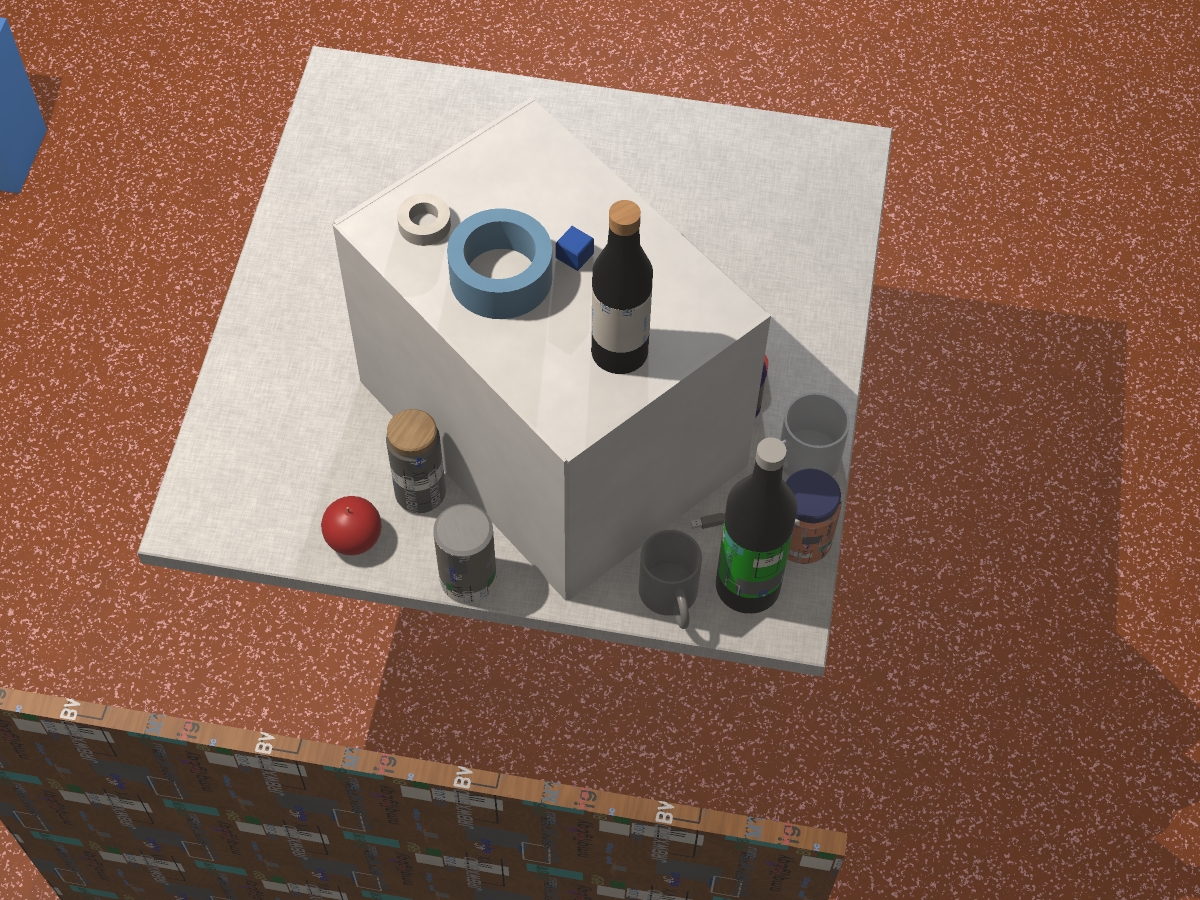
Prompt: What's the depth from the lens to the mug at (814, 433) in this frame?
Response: 2.28 metres

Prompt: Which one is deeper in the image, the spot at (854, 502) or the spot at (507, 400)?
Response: The spot at (854, 502)

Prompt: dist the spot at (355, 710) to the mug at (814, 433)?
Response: 0.94 metres

